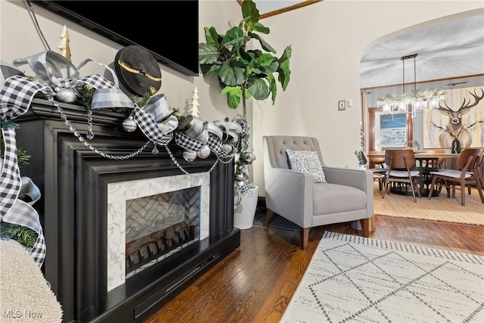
Between the white vase and the chandelier, which is further from where the shot was taken? chandelier
Please report the distance between the lens and the patterned throw pillow. (Unit: cm) Leave out the unit. 250
Identify the one closer to the camera: the gray armchair or the dining table. gray armchair
Tell me if the spot at <8, 172> is farther away than the spot at <355, 112>. (yes/no) no
Which is closer to the camera if you compare the spot at <377, 123> and the spot at <5, 27>? spot at <5, 27>
Any idea how far the chandelier at <411, 98> is from the patterned throw pillow at <306, 163>? (Unit: cm) Leave out the unit. 330
